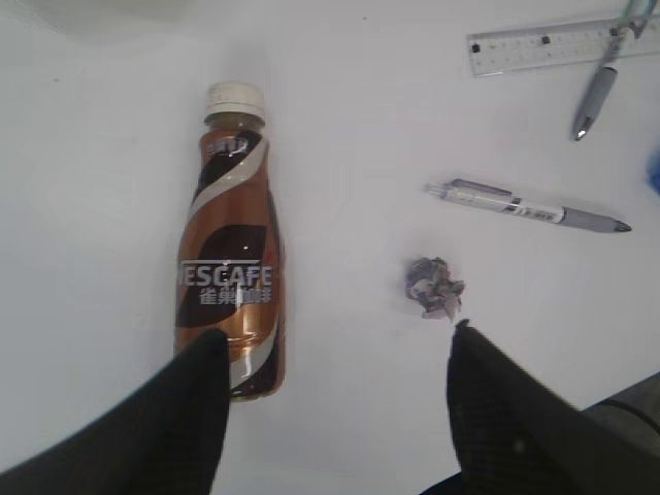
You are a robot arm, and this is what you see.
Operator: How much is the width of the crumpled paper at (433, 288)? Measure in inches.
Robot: 1.4in
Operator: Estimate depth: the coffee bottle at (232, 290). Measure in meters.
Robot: 0.248m
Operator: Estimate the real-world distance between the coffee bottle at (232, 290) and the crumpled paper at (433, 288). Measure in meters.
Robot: 0.124m
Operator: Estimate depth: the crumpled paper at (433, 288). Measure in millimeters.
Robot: 305mm
